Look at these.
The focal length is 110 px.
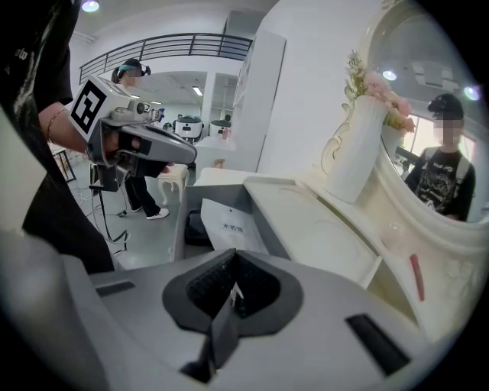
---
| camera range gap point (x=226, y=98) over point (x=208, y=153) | 1.639 m. |
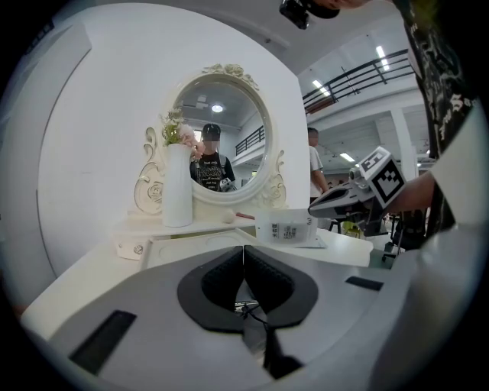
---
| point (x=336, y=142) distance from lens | 2.992 m. |
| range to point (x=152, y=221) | 0.308 m. |
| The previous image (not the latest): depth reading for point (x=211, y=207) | 0.189 m. |
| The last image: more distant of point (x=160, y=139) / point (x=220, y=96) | Point (x=220, y=96). |
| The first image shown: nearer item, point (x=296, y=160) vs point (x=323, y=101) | Point (x=323, y=101). |
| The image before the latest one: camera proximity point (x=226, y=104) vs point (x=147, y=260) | Point (x=147, y=260). |
